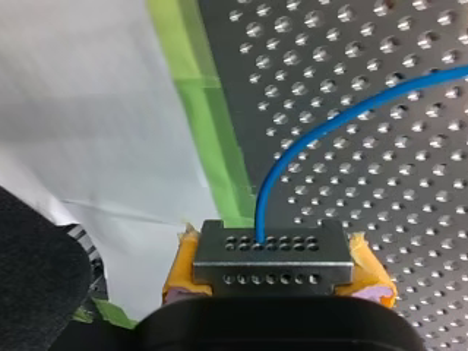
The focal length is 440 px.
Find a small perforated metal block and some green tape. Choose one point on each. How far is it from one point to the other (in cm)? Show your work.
Small perforated metal block: at (302, 263), depth ≈ 11.1 cm
Green tape: at (176, 18), depth ≈ 28.9 cm
Gap across the image ≈ 14.6 cm
Depth gap = 28.9 - 11.1 = 17.8 cm
Straight-line distance = sqrt(gap across the image^2 + depth gap^2) = sqrt(14.6^2 + 17.8^2) = 23.0 cm
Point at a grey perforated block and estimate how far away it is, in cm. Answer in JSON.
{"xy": [439, 176], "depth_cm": 27.3}
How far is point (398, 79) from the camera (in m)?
0.251
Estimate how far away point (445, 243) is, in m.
0.304
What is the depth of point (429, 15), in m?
0.223
